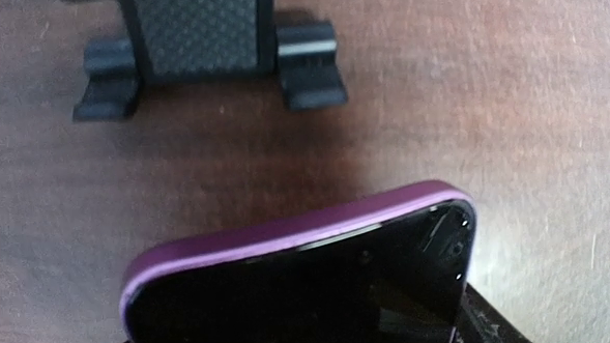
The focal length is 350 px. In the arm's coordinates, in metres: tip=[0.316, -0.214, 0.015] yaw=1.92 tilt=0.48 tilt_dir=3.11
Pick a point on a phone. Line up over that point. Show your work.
Phone: pixel (358, 280)
Going straight down, the gripper lands at: (328, 301)
Gap right in the image ≈ 0.002 m
Gap up in the image ≈ 0.017 m
Image right, in the arm's axes = (cos(yaw), sin(yaw)) = (cos(1.92), sin(1.92)) = (-0.342, 0.940)
Image up, in the arm's axes = (-sin(yaw), cos(yaw)) = (-0.940, -0.342)
Move = gap right × image right + gap up × image up = 0.002 × (-0.342, 0.940) + 0.017 × (-0.940, -0.342) = (-0.017, -0.004) m
Goal = tip + move = (0.316, -0.214) + (-0.017, -0.004) = (0.299, -0.218) m
Distance to move = √((-0.017)² + (-0.004)²) = 0.017 m
Lined up before the move (within 0.02 m)? 0.017 < 0.02, so yes
